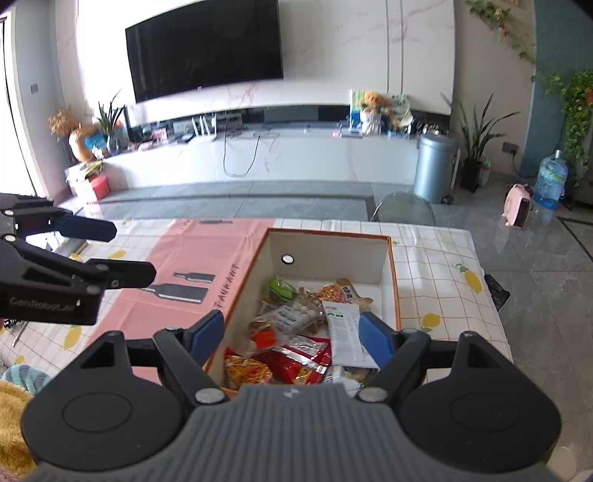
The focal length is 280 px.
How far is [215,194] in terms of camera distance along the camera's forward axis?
179.9 cm

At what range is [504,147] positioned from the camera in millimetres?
1640

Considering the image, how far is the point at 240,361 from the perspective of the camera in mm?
336

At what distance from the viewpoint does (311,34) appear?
143.3cm

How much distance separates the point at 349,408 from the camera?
2.02 inches

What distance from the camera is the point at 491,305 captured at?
47.3 cm

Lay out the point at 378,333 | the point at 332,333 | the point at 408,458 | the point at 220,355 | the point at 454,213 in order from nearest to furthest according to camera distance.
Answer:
1. the point at 408,458
2. the point at 378,333
3. the point at 220,355
4. the point at 332,333
5. the point at 454,213

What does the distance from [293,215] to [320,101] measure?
0.884 m

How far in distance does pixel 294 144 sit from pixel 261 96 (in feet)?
1.541

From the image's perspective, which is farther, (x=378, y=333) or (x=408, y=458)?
(x=378, y=333)

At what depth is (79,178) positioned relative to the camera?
1.832 meters

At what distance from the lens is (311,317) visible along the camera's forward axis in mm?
419

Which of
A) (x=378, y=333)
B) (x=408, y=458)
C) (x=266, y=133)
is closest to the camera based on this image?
(x=408, y=458)

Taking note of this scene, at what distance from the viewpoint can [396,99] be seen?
159.3 centimetres

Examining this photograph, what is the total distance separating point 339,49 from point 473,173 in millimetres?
1258

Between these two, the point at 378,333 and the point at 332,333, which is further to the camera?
the point at 332,333

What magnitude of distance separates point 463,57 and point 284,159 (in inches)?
60.22

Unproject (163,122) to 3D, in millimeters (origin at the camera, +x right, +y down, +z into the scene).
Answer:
(-1073, -1053, 1964)

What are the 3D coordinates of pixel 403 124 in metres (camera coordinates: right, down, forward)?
(0.755, -0.845, 1.642)

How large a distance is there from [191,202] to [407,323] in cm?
161.7

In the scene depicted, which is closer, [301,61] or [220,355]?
[220,355]

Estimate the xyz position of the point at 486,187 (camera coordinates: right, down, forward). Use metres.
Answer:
(1.507, -0.485, 1.731)

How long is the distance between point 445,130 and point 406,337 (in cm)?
207.5
